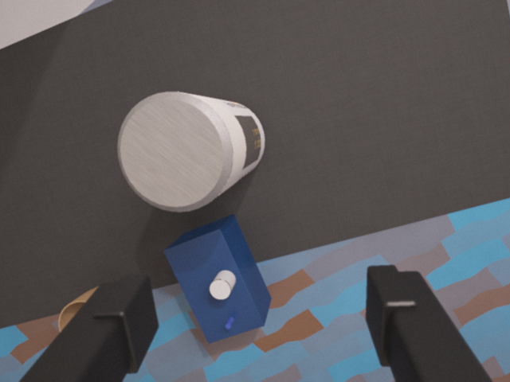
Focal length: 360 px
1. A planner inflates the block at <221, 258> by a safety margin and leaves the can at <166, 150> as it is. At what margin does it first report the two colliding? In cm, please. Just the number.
3
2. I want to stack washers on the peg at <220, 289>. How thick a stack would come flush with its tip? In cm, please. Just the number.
2
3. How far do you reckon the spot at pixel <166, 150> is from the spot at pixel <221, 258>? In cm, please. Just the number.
12
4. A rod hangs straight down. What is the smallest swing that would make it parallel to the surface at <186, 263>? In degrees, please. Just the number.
90
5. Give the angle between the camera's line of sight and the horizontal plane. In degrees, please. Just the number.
75
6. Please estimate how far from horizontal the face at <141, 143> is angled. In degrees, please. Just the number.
0
